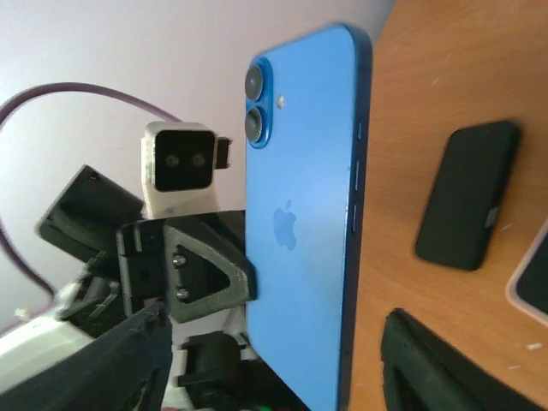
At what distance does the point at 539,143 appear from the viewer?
0.29 m

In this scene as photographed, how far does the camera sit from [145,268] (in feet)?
0.71

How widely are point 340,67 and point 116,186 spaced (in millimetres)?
234

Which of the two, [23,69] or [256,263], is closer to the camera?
[256,263]

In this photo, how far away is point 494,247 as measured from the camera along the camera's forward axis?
11.47 inches

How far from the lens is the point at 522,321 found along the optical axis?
0.25 metres

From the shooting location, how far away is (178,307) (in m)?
0.20

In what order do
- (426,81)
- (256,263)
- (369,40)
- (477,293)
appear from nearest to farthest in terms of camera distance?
(369,40) → (256,263) → (477,293) → (426,81)

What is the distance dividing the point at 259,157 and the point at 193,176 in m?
0.09

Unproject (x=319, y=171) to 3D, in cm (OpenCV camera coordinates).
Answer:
(1.6, -1.1, 11.8)

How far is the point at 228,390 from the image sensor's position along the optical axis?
1.318 ft

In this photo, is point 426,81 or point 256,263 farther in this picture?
point 426,81

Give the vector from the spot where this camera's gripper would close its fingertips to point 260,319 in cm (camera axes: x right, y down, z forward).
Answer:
(-0.8, 2.4, 6.8)

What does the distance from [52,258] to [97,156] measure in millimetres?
220

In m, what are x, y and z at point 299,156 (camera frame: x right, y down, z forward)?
(0.010, -0.018, 0.127)

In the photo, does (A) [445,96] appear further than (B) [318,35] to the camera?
Yes

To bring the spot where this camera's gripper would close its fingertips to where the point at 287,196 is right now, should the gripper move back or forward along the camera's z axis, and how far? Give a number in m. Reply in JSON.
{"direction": "forward", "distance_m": 0.040}

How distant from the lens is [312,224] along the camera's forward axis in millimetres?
125

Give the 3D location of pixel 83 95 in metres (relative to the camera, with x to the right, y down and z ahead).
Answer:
(-0.342, -0.195, 0.597)

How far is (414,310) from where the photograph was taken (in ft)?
1.11

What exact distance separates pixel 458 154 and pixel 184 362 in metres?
0.40

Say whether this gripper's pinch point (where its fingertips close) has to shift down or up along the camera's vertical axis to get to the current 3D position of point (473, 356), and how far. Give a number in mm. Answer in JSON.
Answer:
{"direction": "down", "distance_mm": 93}

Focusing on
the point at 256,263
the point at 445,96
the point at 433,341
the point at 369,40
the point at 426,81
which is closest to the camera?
the point at 433,341

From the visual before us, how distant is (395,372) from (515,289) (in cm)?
22.9

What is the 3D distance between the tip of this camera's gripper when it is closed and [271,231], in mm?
56

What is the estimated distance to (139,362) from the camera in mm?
75

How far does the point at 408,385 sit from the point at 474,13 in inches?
20.03
